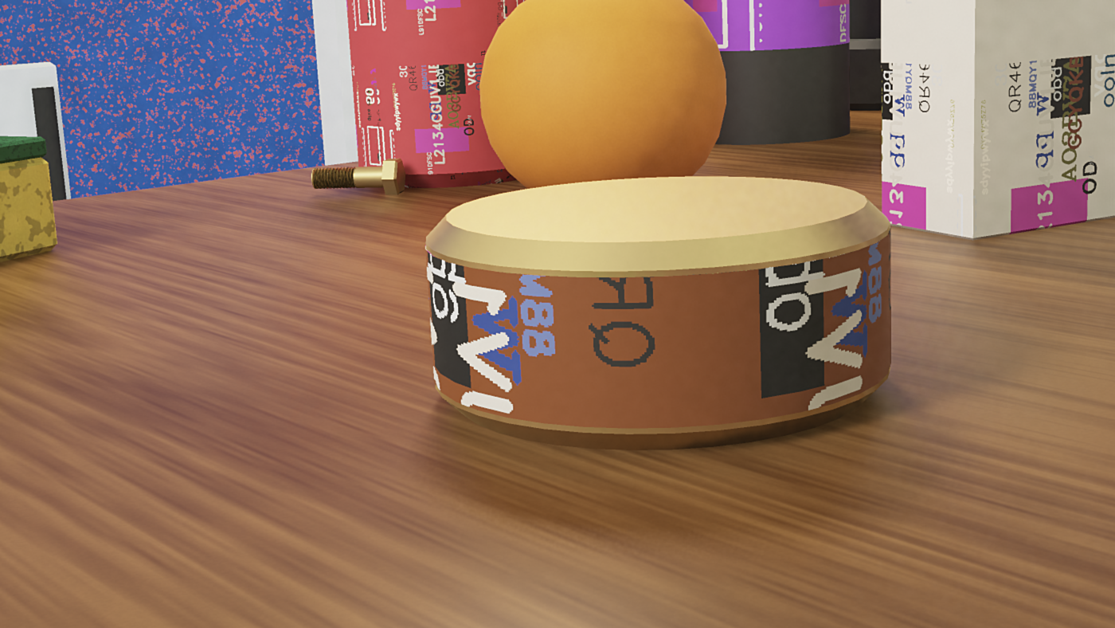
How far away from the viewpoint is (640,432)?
25.8cm

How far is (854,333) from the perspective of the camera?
26.8cm

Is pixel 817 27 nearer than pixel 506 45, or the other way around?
pixel 506 45

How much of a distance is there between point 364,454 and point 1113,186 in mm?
276

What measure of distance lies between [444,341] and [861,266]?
0.073 m

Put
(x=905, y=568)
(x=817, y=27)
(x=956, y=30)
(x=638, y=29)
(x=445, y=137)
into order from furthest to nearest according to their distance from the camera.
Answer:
(x=817, y=27)
(x=445, y=137)
(x=638, y=29)
(x=956, y=30)
(x=905, y=568)

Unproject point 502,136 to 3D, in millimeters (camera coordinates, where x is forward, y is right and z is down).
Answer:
(501, -17, -56)

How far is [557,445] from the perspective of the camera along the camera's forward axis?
26.7cm

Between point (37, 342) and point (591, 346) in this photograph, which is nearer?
point (591, 346)

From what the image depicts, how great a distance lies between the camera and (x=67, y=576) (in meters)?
0.219

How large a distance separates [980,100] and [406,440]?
22.2 cm

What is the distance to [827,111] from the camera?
0.684m

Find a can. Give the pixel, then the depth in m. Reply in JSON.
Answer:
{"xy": [660, 310], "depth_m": 0.253}

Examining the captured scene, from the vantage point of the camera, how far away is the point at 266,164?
313.5cm

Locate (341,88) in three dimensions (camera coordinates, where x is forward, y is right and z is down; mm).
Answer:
(1927, -263, -274)

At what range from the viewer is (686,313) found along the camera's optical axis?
0.830 ft

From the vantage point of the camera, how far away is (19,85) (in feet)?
6.482

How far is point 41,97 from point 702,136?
1651 mm
